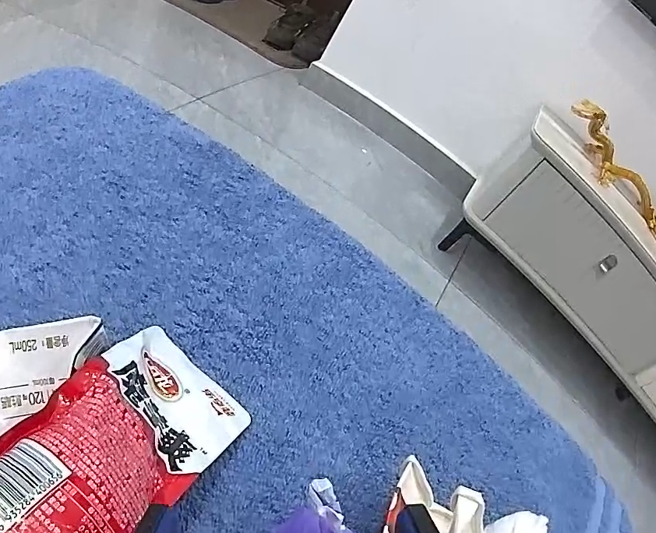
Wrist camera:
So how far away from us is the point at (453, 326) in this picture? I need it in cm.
~27.5 cm
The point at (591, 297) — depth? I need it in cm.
~101.9 cm
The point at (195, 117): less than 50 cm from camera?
no
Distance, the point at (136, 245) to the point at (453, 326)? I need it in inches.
~7.1 in
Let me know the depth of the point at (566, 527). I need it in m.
~0.224 m
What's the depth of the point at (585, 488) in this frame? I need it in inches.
~9.8 in
